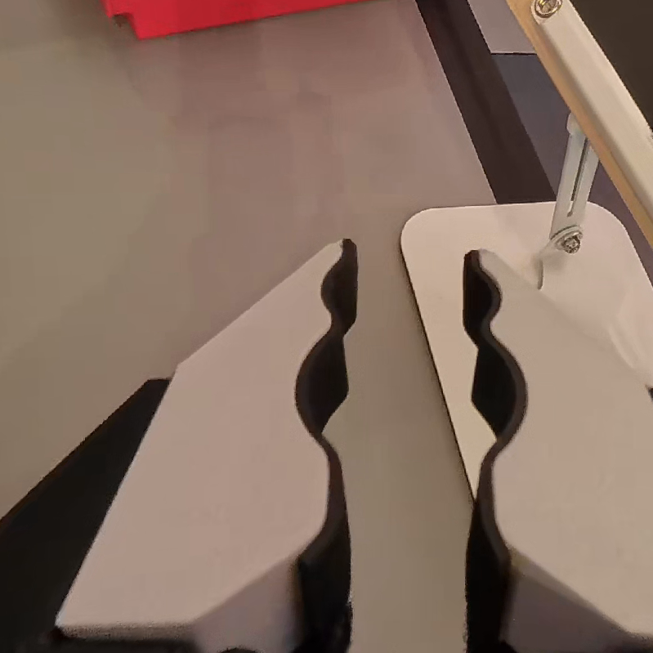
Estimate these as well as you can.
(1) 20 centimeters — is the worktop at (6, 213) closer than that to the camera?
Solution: no
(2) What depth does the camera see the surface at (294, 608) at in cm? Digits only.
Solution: 7.1
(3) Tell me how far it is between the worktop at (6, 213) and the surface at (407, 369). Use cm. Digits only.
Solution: 23.9
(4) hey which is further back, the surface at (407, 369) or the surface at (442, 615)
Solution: surface at (407, 369)
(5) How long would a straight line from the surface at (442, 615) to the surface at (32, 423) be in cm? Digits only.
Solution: 21.8
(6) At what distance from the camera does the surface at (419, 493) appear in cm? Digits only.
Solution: 34.2
